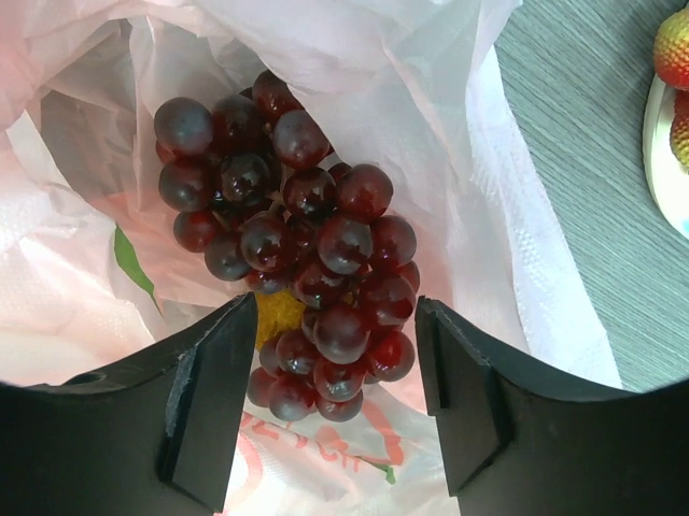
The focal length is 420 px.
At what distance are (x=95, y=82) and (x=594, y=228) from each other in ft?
0.921

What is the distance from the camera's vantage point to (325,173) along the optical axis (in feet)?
0.517

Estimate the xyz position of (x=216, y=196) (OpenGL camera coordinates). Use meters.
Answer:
(-0.050, 0.024, -0.163)

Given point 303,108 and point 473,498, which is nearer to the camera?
point 473,498

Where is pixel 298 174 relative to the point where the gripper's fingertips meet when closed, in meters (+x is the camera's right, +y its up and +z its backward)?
(-0.015, 0.049, -0.009)

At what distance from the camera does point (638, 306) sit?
296 millimetres

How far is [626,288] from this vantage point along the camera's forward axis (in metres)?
0.287

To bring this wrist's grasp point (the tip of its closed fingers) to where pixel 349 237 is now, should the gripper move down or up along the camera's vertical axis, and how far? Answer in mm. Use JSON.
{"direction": "up", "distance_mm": 25}

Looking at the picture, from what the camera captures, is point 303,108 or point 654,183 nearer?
point 303,108

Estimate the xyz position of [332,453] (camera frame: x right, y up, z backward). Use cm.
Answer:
(-0.7, -9.3, -20.0)

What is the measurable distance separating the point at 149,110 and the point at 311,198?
0.274 ft

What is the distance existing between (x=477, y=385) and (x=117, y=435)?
6.9 cm

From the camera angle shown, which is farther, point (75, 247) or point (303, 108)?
point (303, 108)

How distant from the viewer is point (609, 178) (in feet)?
0.818

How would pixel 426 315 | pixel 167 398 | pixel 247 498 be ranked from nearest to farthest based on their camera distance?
pixel 167 398 → pixel 426 315 → pixel 247 498

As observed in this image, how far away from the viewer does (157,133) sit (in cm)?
14.9

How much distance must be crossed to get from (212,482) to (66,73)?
16.6cm

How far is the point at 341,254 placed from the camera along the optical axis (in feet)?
0.474

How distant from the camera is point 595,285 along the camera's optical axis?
0.281 meters

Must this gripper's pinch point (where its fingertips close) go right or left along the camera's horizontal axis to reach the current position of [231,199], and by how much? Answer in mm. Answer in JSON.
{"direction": "left", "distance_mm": 40}

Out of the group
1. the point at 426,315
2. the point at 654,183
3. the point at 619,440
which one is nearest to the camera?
the point at 619,440

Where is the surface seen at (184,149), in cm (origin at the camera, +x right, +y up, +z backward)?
(-5.8, 3.8, -15.0)

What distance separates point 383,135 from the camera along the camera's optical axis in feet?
0.462

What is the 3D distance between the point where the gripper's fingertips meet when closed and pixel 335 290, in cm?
0.8

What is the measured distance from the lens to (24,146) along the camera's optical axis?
0.353ft

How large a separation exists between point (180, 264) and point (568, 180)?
0.221 meters

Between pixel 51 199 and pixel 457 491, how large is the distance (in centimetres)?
12.8
